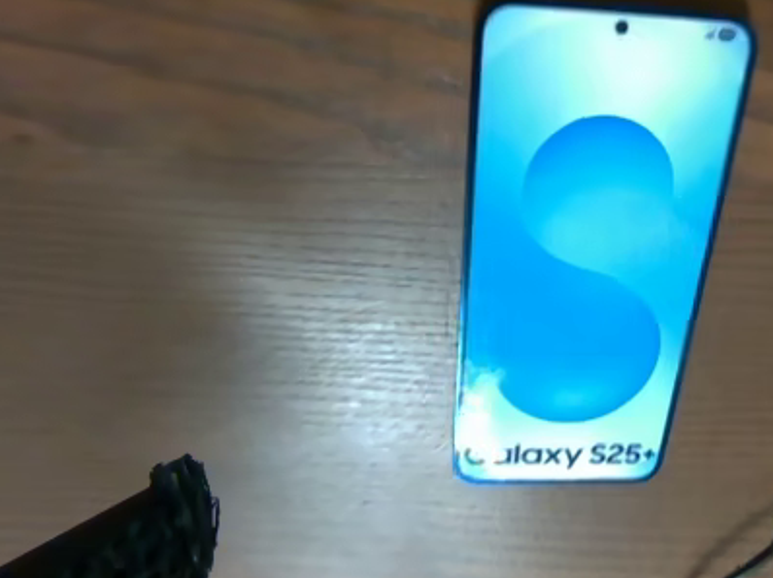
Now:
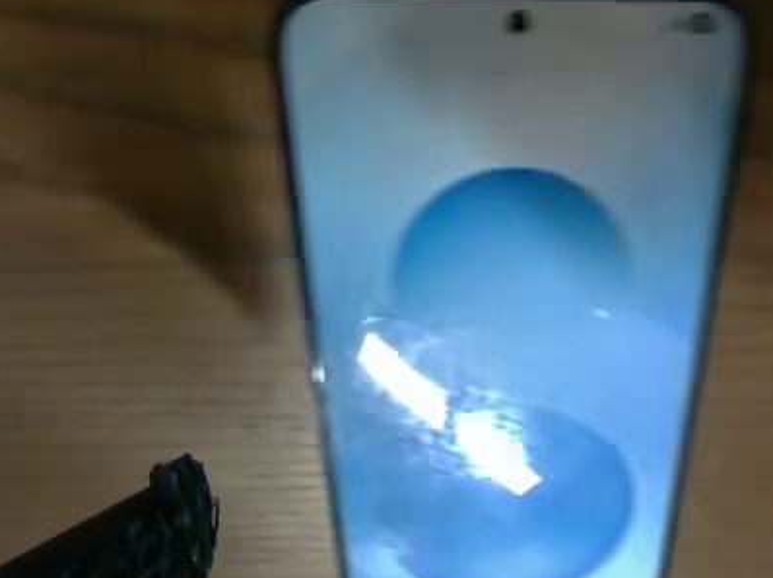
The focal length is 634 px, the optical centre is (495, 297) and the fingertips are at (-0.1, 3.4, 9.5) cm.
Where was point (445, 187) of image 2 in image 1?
[567, 125]
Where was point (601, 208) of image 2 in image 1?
[656, 145]
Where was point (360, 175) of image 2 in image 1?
[517, 116]
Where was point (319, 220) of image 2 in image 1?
[487, 145]
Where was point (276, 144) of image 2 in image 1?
[467, 95]
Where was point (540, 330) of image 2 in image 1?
[611, 224]
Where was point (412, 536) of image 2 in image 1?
[509, 369]
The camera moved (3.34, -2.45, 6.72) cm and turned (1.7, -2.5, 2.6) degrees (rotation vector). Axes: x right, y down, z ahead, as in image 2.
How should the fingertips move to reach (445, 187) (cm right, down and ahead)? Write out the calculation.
In image 1: (567, 125)
Lens distortion: small
With the camera's turn undone = (567, 125) rotated by (-1.7, 2.5, -2.6) degrees = (587, 140)
Disparity in x = 587 - 445 = 142 px
Pixels from centre = 587 - 495 = 92 px
Depth = (focal length * move right - pixels from centre * move ahead) / disparity = (634 * 3.34 - 92 * 6.72) / 142 = (2117.56 - 618.24) / 142 = 1499.32 / 142 = 10.6 cm
Right of the camera = (x - centre x) * depth / focal length = (445 - 495) * 10.6 / 634 = -0.8 cm
Down from the camera = (y - centre y) * depth / focal length = (187 - 297) * 10.6 / 634 = -1.8 cm
Offset = (right, down, depth) - fingertips = (-0.8, -1.8, 10.6) - (-0.1, 3.4, 9.5) = (-0.7, -5.2, 1.1) cm
If I closed now, would that point be between the fingertips? no
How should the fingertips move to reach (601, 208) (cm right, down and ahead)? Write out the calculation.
In image 1: (656, 145)
Lens distortion: small
With the camera's turn undone = (656, 145) rotated by (-1.7, 2.5, -2.6) degrees = (678, 155)
Disparity in x = 678 - 601 = 77 px
Pixels from centre = 678 - 495 = 183 px
Depth = (focal length * move right - pixels from centre * move ahead) / disparity = (634 * 3.34 - 183 * 6.72) / 77 = (2117.56 - 1229.76) / 77 = 887.8 / 77 = 11.5 cm
Right of the camera = (x - centre x) * depth / focal length = (601 - 495) * 11.5 / 634 = 1.9 cm
Down from the camera = (y - centre y) * depth / focal length = (208 - 297) * 11.5 / 634 = -1.6 cm
Offset = (right, down, depth) - fingertips = (1.9, -1.6, 11.5) - (-0.1, 3.4, 9.5) = (2.0, -5.0, 2.0) cm
If I closed now, would that point be between the fingertips? no
